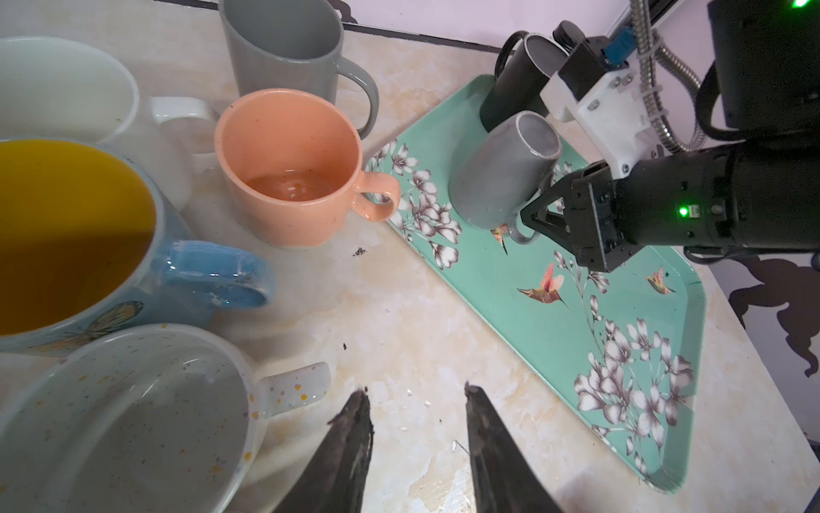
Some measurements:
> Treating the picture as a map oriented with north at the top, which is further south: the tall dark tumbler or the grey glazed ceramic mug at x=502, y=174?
the grey glazed ceramic mug
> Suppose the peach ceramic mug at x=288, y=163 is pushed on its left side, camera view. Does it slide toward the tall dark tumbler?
yes
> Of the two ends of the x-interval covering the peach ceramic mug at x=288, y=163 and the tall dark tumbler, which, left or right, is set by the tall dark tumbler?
right
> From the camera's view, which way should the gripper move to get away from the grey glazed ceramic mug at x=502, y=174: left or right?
left
